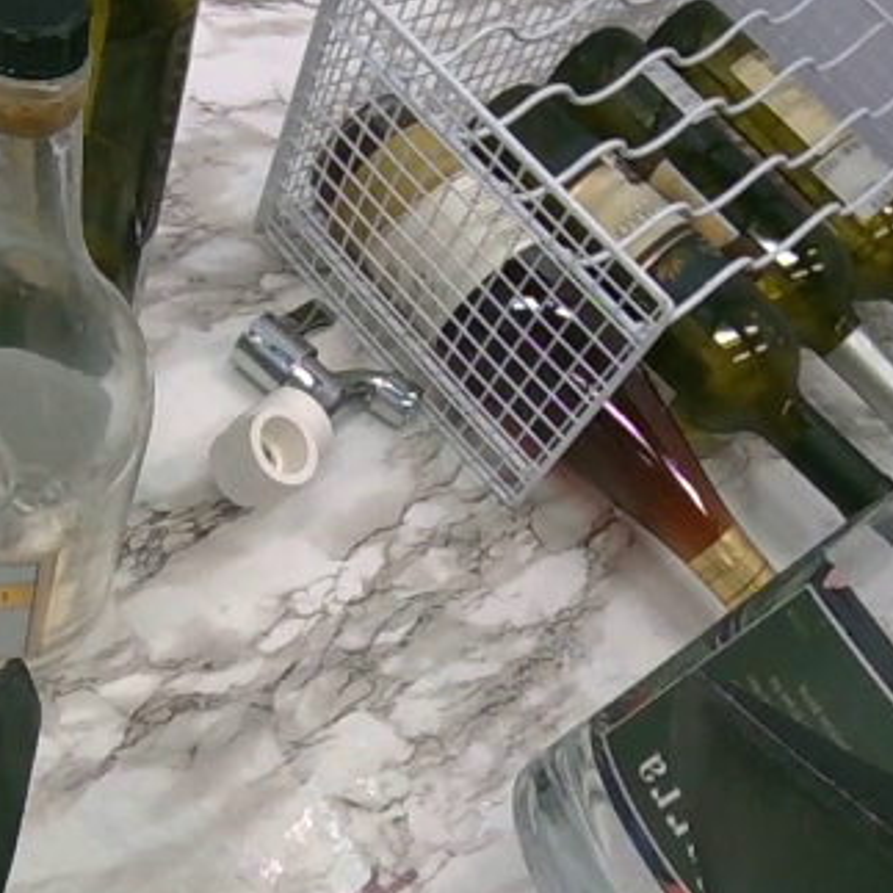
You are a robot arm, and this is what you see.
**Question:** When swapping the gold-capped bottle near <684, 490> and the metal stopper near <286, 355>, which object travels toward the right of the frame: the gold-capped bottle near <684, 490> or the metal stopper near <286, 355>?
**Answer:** the metal stopper

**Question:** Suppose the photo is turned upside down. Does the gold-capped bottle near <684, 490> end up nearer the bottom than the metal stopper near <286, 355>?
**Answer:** no

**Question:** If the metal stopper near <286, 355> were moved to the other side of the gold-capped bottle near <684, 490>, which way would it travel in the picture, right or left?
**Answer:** right

